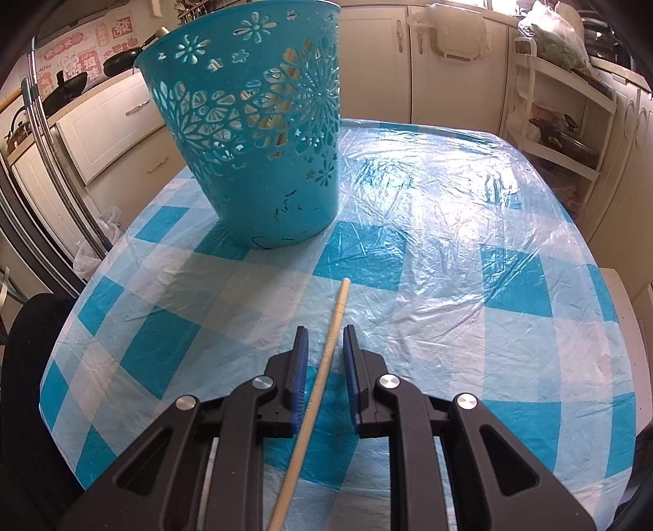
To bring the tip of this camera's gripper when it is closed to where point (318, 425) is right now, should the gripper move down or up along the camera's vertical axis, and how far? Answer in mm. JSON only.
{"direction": "down", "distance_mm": 33}

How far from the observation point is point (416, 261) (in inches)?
6.12

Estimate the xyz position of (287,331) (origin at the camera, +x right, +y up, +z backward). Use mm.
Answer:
(-22, -32, -136)

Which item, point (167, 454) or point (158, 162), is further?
point (158, 162)

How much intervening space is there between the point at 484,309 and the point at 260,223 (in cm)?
15.1

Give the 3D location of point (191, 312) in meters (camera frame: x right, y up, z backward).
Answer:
(-0.091, -0.026, -0.151)

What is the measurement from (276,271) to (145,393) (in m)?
0.122

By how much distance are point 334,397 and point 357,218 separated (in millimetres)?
131

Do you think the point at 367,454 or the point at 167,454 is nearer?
the point at 167,454

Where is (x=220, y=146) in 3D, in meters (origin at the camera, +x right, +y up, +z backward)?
(-0.055, 0.067, -0.110)

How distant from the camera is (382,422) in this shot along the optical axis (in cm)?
6.5

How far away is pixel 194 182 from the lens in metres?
0.273

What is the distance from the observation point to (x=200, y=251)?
7.43 inches

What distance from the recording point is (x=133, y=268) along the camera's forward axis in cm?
18.8

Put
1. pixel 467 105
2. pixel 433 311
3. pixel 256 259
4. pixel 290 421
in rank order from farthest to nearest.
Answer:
pixel 467 105
pixel 256 259
pixel 433 311
pixel 290 421

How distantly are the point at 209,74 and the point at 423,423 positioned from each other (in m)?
0.155

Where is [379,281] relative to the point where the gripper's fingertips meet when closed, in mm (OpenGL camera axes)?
(31, 32, -20)

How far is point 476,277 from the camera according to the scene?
14.0 centimetres

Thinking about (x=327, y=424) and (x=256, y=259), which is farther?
(x=256, y=259)

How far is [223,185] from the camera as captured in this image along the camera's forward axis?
134mm

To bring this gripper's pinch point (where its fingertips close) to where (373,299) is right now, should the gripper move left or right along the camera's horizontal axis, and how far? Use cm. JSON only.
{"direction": "right", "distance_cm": 2.6}

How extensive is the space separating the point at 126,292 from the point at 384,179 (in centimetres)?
26.0

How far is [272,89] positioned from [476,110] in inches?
38.46

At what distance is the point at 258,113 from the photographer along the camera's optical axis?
100mm

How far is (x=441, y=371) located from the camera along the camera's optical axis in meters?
0.108

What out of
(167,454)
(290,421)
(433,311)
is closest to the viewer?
(167,454)

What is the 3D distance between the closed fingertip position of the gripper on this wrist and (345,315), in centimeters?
1.8
